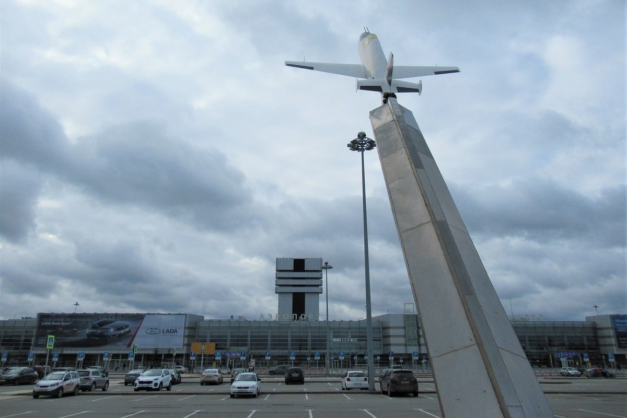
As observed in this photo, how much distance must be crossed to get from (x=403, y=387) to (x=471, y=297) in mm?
19065

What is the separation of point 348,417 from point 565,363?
7521 cm

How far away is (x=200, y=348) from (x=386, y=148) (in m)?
72.0

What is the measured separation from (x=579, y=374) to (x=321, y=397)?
171 feet

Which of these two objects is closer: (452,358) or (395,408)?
(452,358)

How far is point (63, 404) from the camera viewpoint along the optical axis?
2122 centimetres

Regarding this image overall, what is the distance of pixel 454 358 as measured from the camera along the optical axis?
777 cm

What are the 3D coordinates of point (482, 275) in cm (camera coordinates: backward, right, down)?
(-923, 357, 141)

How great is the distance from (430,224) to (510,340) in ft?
8.94

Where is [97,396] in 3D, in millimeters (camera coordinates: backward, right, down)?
(-26438, -13081, 11369)

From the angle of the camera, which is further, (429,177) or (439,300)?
(429,177)

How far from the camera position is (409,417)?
16031 mm

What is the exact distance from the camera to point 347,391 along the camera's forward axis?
96.1ft

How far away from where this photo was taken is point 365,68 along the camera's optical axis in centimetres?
2000

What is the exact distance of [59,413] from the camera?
17234 millimetres

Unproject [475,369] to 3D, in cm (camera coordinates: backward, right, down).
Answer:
(-746, 278, 275)

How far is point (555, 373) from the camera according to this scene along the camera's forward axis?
6825 centimetres

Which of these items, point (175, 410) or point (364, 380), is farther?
point (364, 380)

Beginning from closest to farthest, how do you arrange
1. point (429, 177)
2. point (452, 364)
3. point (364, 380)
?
point (452, 364)
point (429, 177)
point (364, 380)

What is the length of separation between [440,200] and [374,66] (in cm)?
1080

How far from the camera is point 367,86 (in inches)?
671

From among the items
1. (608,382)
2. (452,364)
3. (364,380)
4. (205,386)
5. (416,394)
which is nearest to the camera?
(452,364)

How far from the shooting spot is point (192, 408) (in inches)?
749
